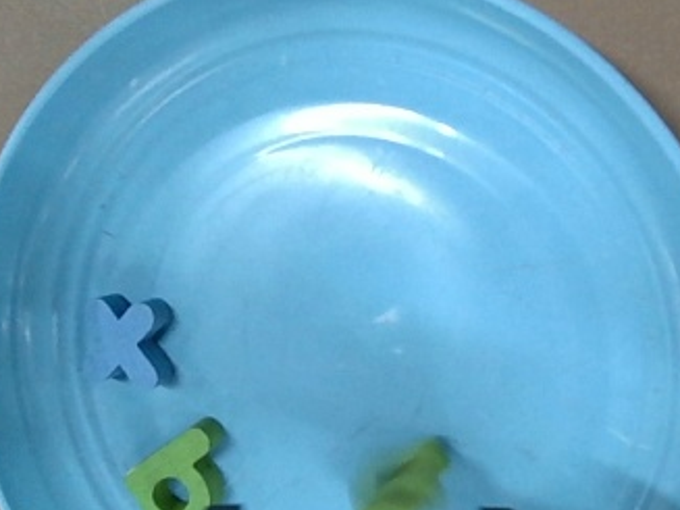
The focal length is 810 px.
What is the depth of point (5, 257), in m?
0.21
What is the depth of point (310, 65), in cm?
19.9
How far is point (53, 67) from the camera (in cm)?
22.9
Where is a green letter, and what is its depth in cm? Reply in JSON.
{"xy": [177, 479], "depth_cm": 22.7}
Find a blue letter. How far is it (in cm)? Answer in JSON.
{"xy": [125, 338], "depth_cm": 22.2}
